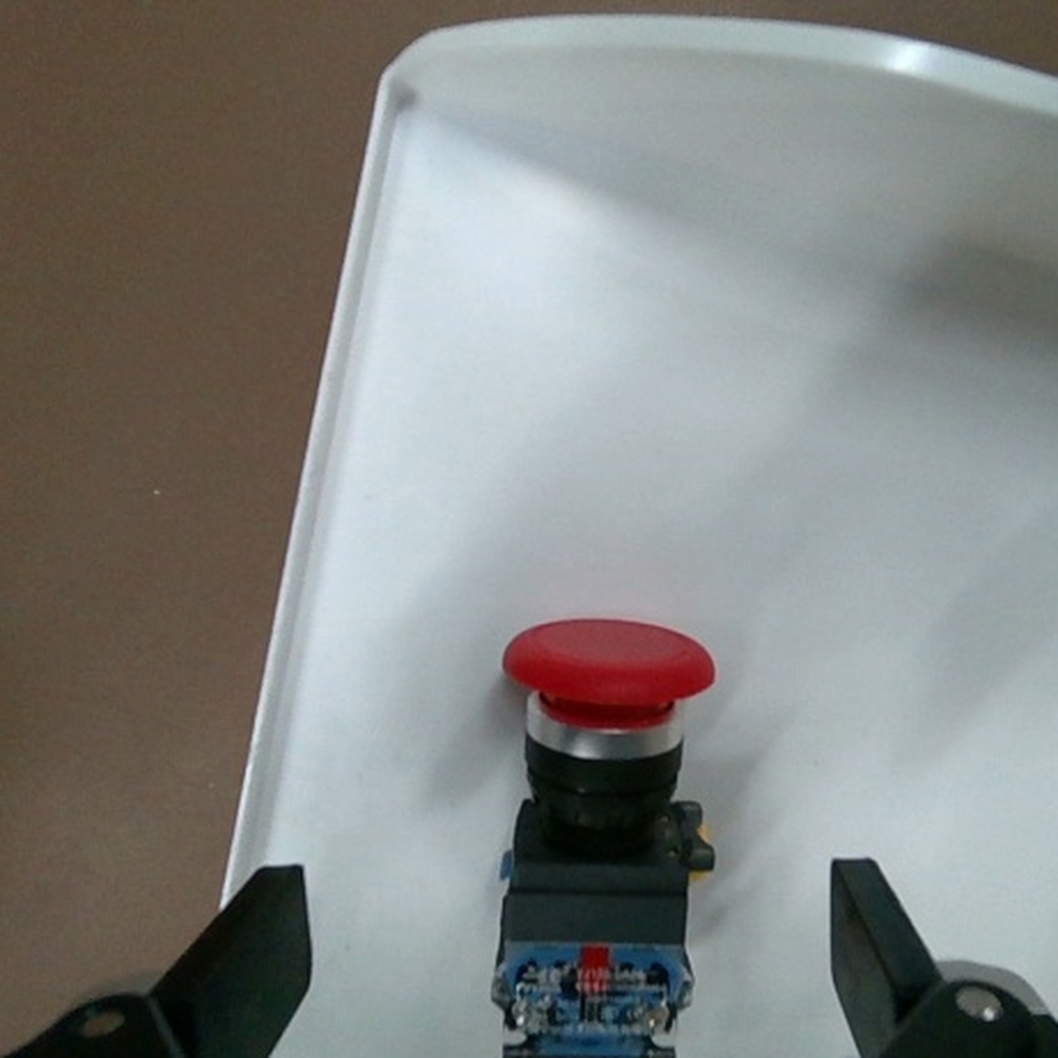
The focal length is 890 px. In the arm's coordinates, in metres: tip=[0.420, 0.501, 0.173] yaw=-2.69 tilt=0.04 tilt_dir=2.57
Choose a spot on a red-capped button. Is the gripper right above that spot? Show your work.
Red-capped button: at (602, 843)
Spot straight below the gripper: (568, 877)
Gap right in the picture: about 0.007 m
Gap up in the picture: about 0.009 m
Picture right, in the arm's axes = (cos(yaw), sin(yaw)) = (cos(-2.69), sin(-2.69)) = (-0.900, -0.436)
Picture up, in the arm's axes = (-sin(yaw), cos(yaw)) = (0.436, -0.900)
Move = gap right * picture right + gap up * picture up = 0.007 * (-0.900, -0.436) + 0.009 * (0.436, -0.900) = (-0.002, -0.011) m
New position = tip + move = (0.420, 0.501) + (-0.002, -0.011) = (0.418, 0.490) m
Distance to move = sqrt((-0.002)^2 + (-0.011)^2) = 0.011 m
Lined up (within 0.02 m)? 0.011 < 0.02, so yes
